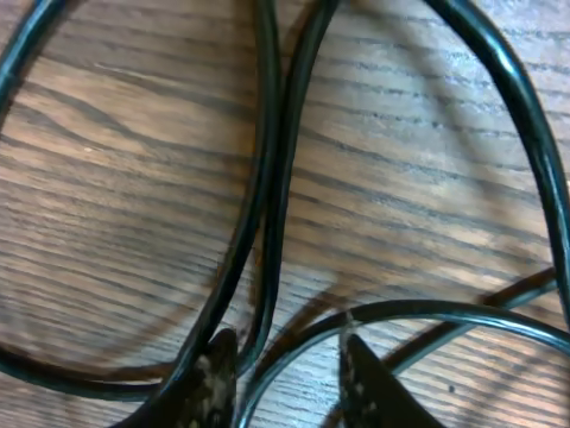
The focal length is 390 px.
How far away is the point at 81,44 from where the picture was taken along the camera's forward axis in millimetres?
94

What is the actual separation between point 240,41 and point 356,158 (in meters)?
0.039

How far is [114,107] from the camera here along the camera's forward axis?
3.85 inches

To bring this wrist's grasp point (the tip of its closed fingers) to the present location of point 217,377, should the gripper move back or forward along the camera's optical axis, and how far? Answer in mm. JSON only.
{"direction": "back", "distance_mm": 23}

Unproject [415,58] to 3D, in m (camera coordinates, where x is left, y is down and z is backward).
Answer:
(-0.030, -0.036, -0.088)

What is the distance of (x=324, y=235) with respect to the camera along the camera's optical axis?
102mm

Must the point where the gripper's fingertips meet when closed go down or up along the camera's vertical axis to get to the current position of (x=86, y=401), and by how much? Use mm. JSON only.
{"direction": "down", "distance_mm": 26}

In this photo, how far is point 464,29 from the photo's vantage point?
8.5cm

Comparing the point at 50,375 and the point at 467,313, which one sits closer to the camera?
the point at 467,313

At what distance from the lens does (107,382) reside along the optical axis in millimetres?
121

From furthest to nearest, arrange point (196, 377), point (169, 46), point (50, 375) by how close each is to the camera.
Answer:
point (50, 375) → point (169, 46) → point (196, 377)

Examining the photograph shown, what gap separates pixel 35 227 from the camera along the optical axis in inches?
4.29

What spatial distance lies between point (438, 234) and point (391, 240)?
1.2cm

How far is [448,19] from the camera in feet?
0.280

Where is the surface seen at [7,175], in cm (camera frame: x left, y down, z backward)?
(7.5, -1.0, -10.5)

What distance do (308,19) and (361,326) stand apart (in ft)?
0.262

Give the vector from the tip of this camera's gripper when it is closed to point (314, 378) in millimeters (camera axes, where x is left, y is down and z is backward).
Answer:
(-7, 15, -19)

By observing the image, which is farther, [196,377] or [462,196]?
[462,196]

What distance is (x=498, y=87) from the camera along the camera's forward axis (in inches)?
3.47

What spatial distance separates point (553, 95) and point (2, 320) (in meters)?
0.163

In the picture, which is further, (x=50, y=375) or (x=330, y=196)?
(x=50, y=375)

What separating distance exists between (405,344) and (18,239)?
0.374 ft

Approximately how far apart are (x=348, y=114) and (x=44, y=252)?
9.3 cm

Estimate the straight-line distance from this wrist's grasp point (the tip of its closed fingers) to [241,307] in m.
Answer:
0.021

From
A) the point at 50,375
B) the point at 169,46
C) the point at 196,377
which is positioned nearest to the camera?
the point at 196,377

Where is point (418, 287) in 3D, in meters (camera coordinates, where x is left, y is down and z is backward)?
(-0.036, 0.020, -0.104)

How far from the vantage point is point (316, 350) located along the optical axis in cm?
11.1
